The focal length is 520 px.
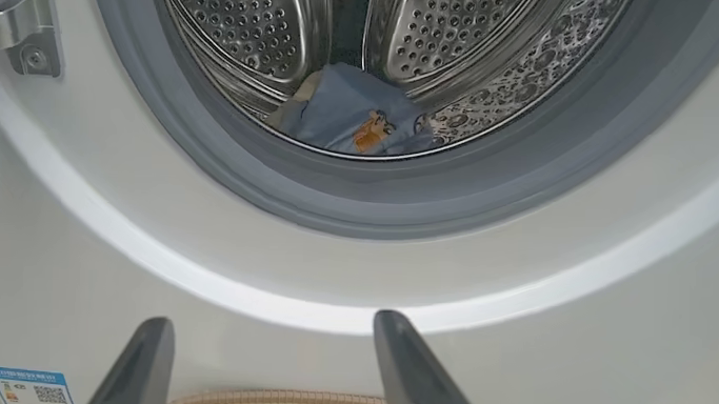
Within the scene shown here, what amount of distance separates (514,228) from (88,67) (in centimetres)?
28.6

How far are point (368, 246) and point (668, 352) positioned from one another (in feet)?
0.786

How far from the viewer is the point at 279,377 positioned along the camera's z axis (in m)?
0.403

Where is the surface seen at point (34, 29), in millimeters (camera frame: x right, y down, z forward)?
(-160, -87, 242)

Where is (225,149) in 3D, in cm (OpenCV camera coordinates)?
(-8.0, -3.2, 30.7)

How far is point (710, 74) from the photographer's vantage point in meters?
0.319

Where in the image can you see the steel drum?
(432, 3)

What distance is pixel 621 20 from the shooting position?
0.324 m

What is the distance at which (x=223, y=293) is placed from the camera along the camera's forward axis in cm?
35.0

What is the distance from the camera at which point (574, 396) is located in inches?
17.49

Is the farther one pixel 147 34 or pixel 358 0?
pixel 358 0

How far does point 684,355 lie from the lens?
16.22 inches

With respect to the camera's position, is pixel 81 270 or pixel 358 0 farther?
pixel 358 0

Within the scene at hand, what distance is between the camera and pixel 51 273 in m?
0.318

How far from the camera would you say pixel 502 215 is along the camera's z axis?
1.213ft

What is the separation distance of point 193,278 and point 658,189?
0.300 meters

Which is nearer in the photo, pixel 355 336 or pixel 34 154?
pixel 34 154

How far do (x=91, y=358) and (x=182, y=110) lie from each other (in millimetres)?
214
